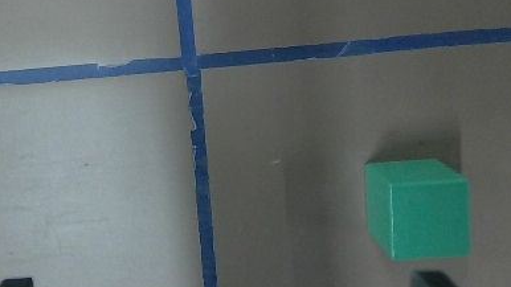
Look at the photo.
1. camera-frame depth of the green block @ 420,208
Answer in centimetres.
37.1 centimeters
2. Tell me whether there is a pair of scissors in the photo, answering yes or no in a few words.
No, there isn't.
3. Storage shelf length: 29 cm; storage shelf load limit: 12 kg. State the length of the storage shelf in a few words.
29 cm
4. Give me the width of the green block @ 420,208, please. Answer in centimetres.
6.5 centimeters
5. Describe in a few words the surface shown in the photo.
A flat grey surface with tape lines
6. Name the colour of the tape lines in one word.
Blue
